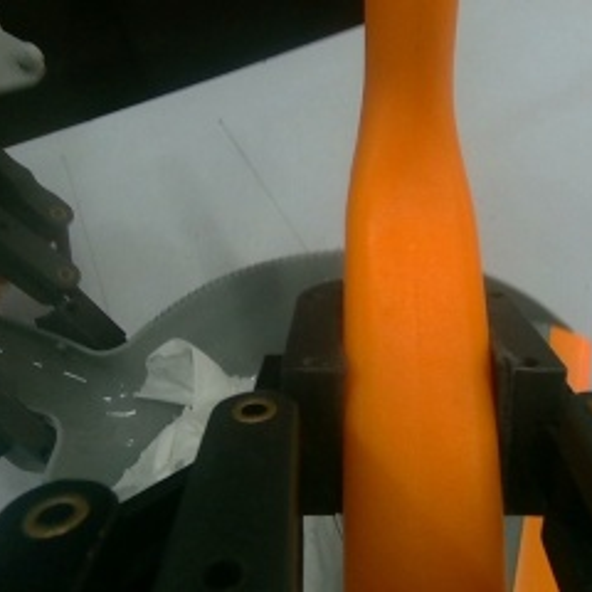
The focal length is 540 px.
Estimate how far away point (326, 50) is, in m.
0.370
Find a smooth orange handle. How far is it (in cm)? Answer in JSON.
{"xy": [423, 484], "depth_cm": 7.2}
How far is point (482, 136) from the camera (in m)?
0.290
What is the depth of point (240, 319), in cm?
19.6
